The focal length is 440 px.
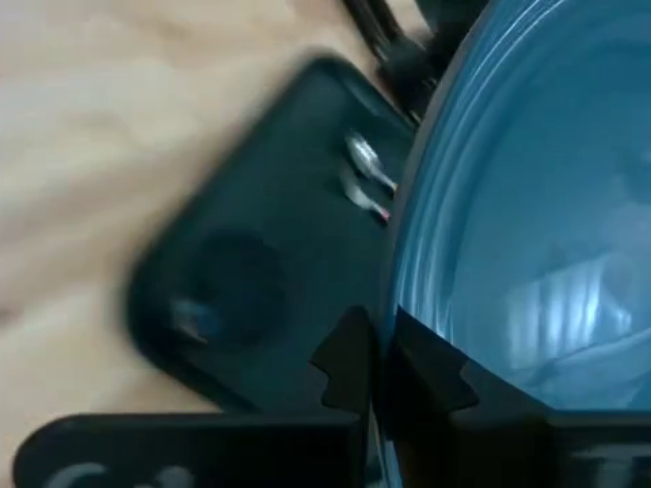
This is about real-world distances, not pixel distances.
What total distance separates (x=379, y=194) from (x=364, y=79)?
0.542ft

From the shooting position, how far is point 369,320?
0.10 m

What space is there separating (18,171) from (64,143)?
0.04 meters

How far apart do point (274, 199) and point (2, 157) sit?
246mm

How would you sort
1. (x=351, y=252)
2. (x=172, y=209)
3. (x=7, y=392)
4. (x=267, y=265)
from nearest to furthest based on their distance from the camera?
1. (x=7, y=392)
2. (x=172, y=209)
3. (x=267, y=265)
4. (x=351, y=252)

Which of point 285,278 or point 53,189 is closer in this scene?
point 53,189

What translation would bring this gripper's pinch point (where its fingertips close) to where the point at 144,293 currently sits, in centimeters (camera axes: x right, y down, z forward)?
(-17.0, 2.3, 27.5)

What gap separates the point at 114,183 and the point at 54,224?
0.06 meters

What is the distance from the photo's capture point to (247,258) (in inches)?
17.84

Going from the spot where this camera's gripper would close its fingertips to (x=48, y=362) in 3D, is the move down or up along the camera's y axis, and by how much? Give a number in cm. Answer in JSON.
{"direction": "down", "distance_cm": 6.9}

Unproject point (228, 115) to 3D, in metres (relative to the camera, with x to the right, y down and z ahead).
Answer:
(-0.106, -0.141, 0.485)

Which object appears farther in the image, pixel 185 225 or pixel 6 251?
pixel 185 225

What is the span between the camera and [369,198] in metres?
0.58

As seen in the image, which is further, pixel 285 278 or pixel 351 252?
pixel 351 252

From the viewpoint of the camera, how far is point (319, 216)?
52.2cm

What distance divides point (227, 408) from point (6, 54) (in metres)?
0.36

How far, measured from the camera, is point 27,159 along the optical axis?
0.36 meters

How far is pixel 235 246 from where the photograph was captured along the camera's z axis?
44.8 cm

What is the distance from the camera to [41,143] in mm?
368

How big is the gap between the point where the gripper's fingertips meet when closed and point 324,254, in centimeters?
40.5

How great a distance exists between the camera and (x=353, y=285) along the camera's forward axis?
52.7 cm

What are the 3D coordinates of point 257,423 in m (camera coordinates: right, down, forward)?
(-0.006, 0.015, 0.035)

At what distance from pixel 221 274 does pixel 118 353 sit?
0.12 metres

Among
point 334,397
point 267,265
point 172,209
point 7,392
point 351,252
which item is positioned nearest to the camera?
point 334,397

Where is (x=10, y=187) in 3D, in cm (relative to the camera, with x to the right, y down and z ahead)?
(-24.8, -4.4, 34.7)

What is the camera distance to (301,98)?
55.2 cm

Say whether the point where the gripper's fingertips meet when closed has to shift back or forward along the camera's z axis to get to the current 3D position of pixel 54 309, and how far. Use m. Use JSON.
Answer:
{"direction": "forward", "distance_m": 0.234}
